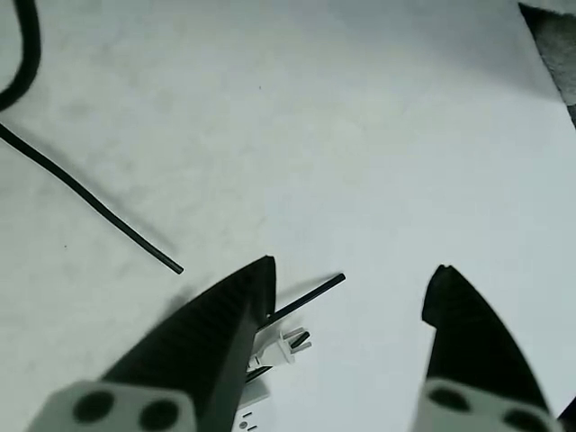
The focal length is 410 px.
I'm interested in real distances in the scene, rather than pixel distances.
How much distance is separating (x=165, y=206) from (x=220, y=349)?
183 mm

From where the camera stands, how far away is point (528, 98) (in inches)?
14.54

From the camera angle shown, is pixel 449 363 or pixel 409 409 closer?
pixel 449 363

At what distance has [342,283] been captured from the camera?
32.5 centimetres

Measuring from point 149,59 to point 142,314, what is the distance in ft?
0.526

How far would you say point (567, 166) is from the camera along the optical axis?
0.406 metres

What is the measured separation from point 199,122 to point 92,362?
0.548ft

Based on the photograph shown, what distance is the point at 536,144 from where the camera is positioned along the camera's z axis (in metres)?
0.383

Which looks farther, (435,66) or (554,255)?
(554,255)

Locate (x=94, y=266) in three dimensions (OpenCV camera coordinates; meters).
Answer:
(-0.115, 0.034, 0.252)

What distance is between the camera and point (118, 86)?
242 millimetres

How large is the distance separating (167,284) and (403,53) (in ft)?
0.789

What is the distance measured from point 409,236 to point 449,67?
0.457 ft

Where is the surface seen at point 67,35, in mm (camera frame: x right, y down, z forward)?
(-120, -98, 228)

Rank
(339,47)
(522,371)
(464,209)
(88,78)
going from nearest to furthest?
(522,371)
(88,78)
(339,47)
(464,209)

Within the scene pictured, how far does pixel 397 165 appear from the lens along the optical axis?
12.83 inches

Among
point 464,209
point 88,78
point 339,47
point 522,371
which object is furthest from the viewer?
point 464,209

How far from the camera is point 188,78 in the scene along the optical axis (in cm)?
25.6

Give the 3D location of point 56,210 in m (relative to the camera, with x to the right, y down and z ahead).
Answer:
(-0.132, -0.001, 0.239)

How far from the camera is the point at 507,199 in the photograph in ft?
1.246

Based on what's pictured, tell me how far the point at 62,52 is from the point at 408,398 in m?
0.382

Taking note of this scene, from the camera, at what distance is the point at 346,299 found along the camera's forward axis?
0.329m

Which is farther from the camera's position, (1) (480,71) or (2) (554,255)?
(2) (554,255)
